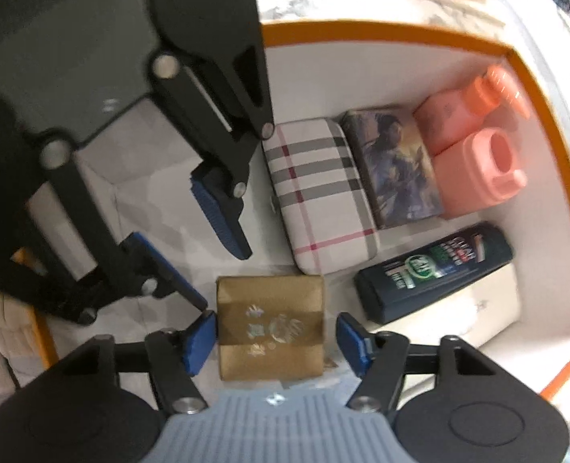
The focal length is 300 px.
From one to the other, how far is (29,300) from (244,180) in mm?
100

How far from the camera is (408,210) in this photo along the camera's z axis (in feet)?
0.64

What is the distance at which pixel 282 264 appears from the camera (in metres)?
0.21

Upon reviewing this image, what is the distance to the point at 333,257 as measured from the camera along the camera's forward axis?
19.0 centimetres

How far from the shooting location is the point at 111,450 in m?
0.03

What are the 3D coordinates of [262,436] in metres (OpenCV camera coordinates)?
(-0.004, 0.037, 0.044)

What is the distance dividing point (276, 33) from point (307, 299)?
0.14 m

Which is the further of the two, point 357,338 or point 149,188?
point 149,188

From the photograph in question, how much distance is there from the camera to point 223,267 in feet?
0.66

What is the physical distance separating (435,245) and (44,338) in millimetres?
234

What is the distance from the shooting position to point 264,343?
0.500 ft

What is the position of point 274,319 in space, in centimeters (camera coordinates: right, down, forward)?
(-0.6, 4.7, 15.5)

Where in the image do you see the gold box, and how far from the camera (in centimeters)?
[271,332], 15.4 centimeters

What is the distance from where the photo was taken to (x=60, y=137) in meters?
0.06

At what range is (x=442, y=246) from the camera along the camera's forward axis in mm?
193

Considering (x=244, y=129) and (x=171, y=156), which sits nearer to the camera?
(x=244, y=129)

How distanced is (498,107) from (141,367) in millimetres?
255
